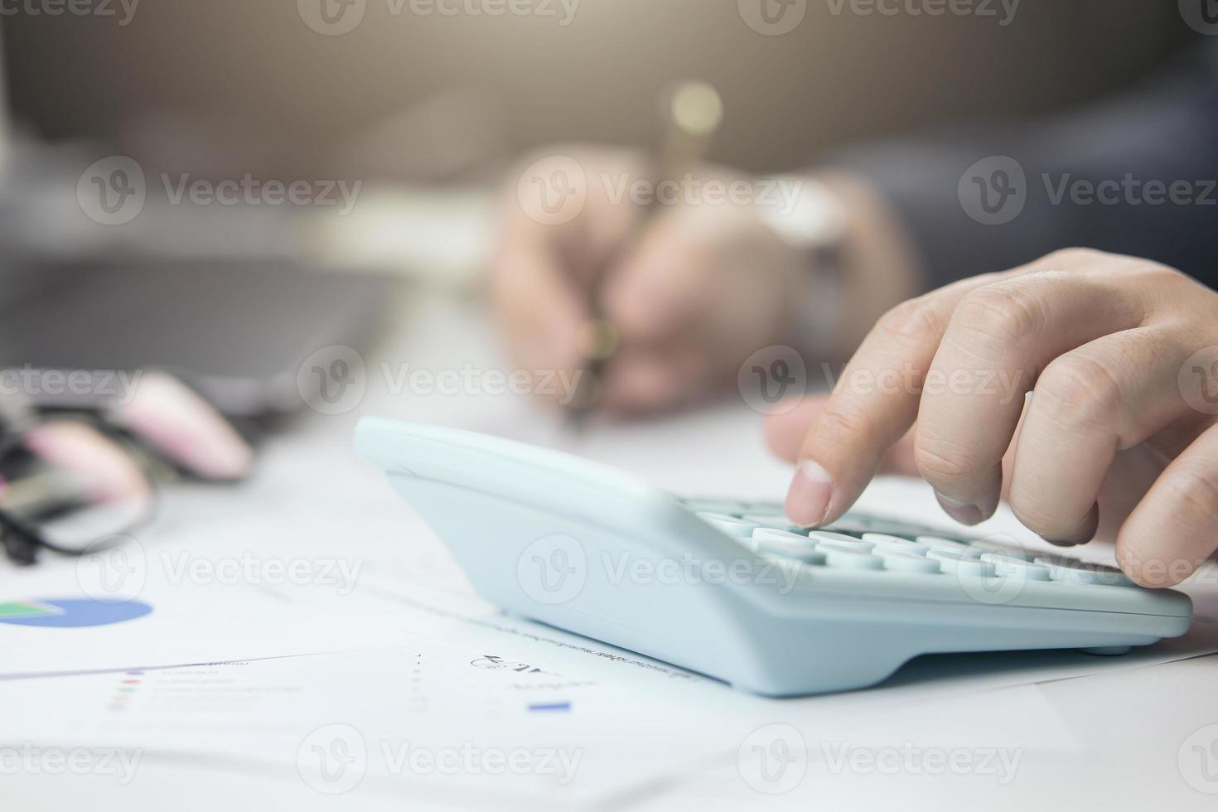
[request] How far away does the pen at (666, 169) sit from the point where this was shot? (Unit: metres) Reply in plain English.
[reply] Measured from the camera, the pen at (666, 169) is 0.528 m away.
[request] Length of the calculator key at (1083, 572)? (Unit: metres) Reply in plain English.
[reply] The true length of the calculator key at (1083, 572), not its pixel size, is 0.019 m.
[request] Tell me the actual length of the calculator at (746, 570). (Unit: metres) Reply in plain English.
[reply] The real-world length of the calculator at (746, 570) comes to approximately 0.144 m.
[request] Which one is closer to the lens, the calculator key at (1083, 572) or the calculator at (746, 570), in this image? Reply in plain English.
[reply] Of the calculator key at (1083, 572) and the calculator at (746, 570), the camera is closer to the calculator.
